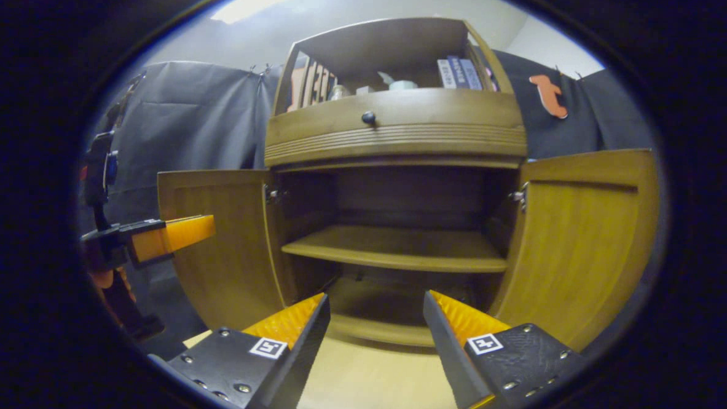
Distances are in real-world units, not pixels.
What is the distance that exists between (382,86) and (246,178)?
0.21 meters

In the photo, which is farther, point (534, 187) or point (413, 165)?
point (413, 165)

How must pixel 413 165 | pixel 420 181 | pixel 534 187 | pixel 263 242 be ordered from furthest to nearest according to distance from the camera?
pixel 420 181 → pixel 263 242 → pixel 413 165 → pixel 534 187

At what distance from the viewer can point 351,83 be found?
231 millimetres

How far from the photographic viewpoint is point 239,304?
100 mm

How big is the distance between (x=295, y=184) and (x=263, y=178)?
3.5 cm

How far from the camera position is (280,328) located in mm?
71

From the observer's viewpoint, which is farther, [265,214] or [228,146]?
[228,146]

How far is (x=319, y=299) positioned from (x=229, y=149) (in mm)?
250

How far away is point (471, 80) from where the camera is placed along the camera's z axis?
4.84 inches

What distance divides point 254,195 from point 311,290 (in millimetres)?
123

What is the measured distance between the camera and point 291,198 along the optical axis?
0.16 metres

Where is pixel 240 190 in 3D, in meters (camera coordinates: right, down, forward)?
(-0.081, -0.011, 0.111)

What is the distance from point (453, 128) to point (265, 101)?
1.011ft

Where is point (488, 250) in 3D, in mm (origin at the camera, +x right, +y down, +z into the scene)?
(85, 35, 111)

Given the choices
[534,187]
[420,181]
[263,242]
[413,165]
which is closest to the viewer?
[534,187]

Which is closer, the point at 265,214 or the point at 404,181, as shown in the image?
the point at 265,214

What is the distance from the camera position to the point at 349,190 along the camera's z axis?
22.0cm

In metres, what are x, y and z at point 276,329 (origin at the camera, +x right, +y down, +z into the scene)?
(-0.043, 0.067, 0.069)

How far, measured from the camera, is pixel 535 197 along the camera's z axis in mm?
62

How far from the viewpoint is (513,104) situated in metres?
0.07

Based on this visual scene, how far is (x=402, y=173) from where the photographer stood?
0.19 meters

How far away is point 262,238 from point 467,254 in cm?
14.3
